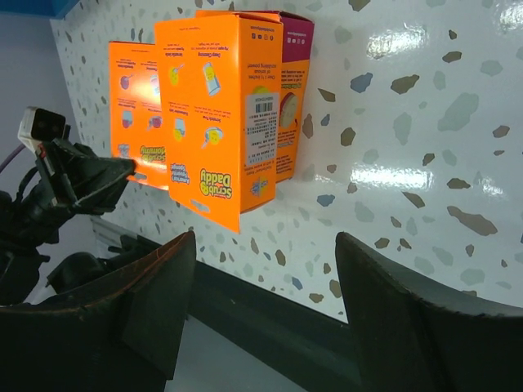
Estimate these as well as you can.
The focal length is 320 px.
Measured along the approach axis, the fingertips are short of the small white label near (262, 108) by 114 mm.
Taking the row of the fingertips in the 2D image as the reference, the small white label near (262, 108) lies above it.
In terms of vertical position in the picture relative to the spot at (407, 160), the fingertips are further down.
